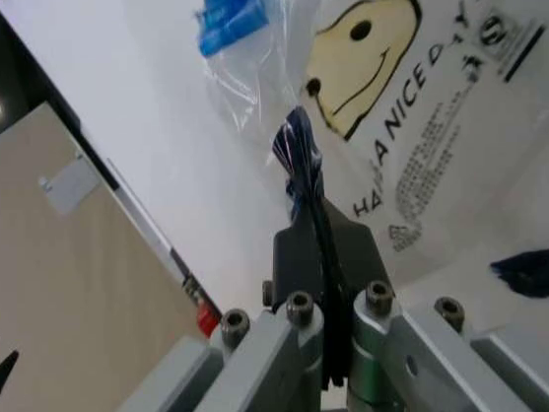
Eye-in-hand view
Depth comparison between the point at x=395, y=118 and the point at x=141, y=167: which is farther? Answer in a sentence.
Of the point at x=395, y=118 and the point at x=141, y=167, the more distant from the viewpoint is the point at x=141, y=167.
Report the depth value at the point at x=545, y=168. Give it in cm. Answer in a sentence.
Measured from the camera, the point at x=545, y=168 is 28.2 cm away.
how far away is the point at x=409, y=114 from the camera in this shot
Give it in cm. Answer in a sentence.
In camera coordinates, the point at x=409, y=114 has a depth of 33.0 cm.
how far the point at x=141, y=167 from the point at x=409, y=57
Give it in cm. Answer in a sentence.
The distance of the point at x=141, y=167 from the point at x=409, y=57 is about 71.4 cm.
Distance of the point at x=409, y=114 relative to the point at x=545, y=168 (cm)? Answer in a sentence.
Taking depth into account, the point at x=545, y=168 and the point at x=409, y=114 are 12.4 cm apart.
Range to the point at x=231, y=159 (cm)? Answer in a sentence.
In camera coordinates, the point at x=231, y=159 has a depth of 58.3 cm.
